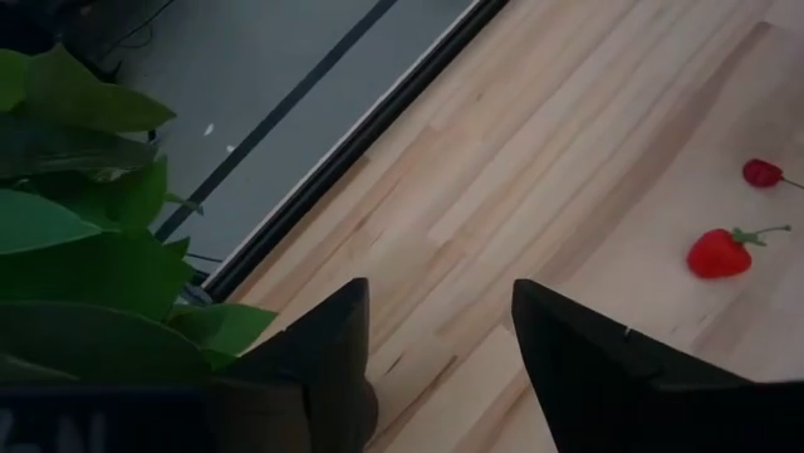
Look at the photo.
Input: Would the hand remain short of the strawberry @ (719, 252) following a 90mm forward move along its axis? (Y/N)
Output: Y
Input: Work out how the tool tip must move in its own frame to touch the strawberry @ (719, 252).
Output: Right: 25.5cm, down: 7.8cm and forward: 21.7cm
